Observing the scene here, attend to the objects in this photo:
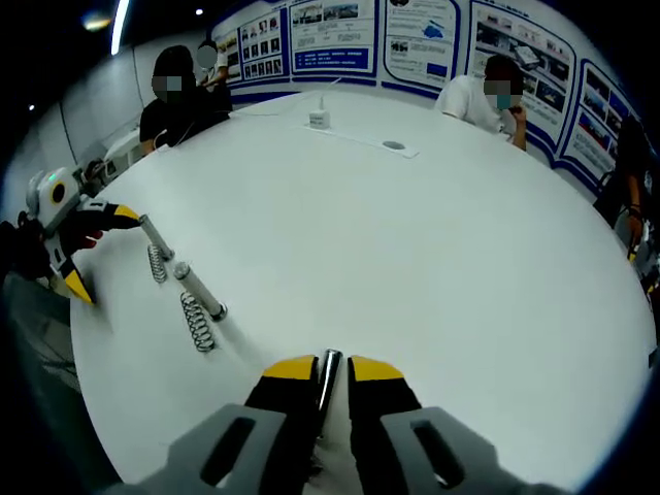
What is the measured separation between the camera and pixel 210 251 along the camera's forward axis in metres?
0.190

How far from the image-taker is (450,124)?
1.767 feet

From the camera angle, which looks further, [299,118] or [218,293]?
[299,118]

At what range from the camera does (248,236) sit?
0.201 metres

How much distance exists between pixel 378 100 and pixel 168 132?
2.505 feet

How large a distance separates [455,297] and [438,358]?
5.5 centimetres

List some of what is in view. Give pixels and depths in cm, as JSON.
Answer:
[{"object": "pin", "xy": [328, 365], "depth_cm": 12.1}]

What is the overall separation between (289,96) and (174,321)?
3.290 ft

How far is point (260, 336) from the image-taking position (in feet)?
0.455

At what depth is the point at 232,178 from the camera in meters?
0.279

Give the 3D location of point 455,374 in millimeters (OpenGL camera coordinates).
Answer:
(84, -83, -117)

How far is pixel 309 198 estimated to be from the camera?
23.9 cm

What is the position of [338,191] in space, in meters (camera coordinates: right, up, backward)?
(0.006, 0.075, -0.248)

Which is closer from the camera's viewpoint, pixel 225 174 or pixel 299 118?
pixel 225 174

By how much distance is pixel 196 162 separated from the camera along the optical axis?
33.9cm

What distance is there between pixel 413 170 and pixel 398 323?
23.6 centimetres

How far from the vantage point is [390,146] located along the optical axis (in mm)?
346

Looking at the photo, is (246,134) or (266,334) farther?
(246,134)
